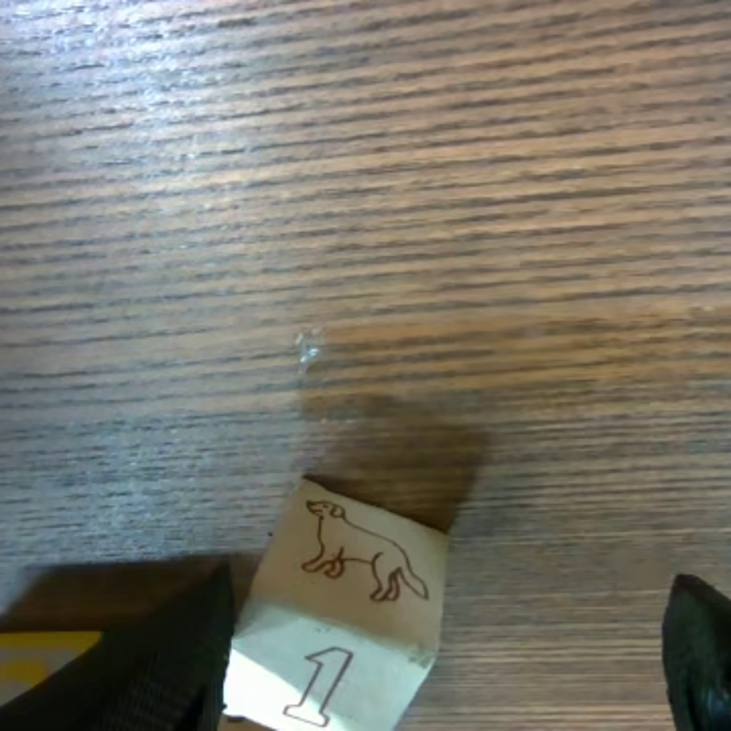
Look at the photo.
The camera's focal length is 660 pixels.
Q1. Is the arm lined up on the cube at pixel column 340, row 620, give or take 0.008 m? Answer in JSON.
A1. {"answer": false}

